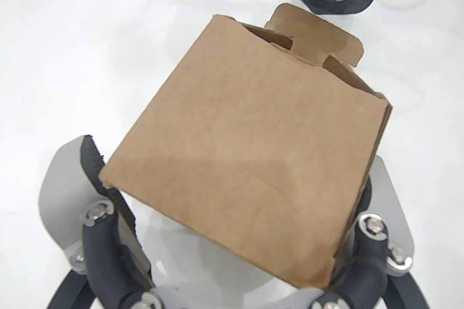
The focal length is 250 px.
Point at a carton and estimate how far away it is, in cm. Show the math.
Position in the image: (258, 115)
Edge pixels: (168, 77), (365, 184)
Apparent size = sqrt((365 - 168)^2 + (184 - 77)^2) = 224 px
Actual size ≈ 8.4 cm
Depth = focal length * actual size / apparent size = 250 * 8.4 / 224 = 9.4 cm
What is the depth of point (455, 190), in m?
0.18
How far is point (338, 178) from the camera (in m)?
0.09
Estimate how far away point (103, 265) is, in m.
0.07
